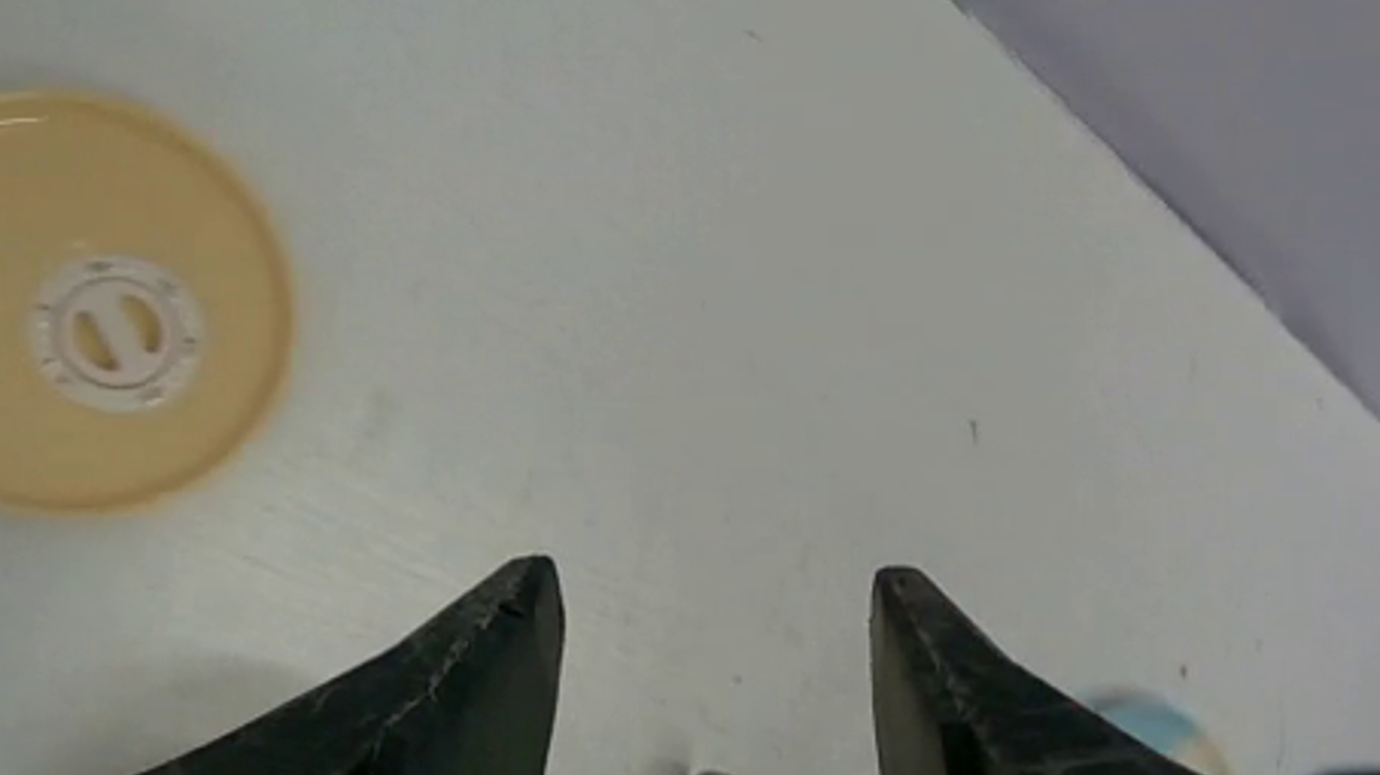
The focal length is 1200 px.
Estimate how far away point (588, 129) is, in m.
0.424
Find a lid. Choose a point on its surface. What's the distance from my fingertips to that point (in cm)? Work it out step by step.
Where the fingertips would meet: pixel (712, 590), depth ≈ 14.9 cm
Lid: pixel (53, 290), depth ≈ 31.4 cm
Ahead = object depth − fingertip depth = 31.4 − 14.9 = 16.5 cm
Right of the fingertips ≈ -18.1 cm
Down from the fingertips ≈ -6.1 cm
Distance = √(ahead² + right² + down²) = √(16.5² + (-18.1)² + (-6.1)²) = 25.2 cm
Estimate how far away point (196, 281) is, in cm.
33.4
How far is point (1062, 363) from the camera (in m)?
0.580
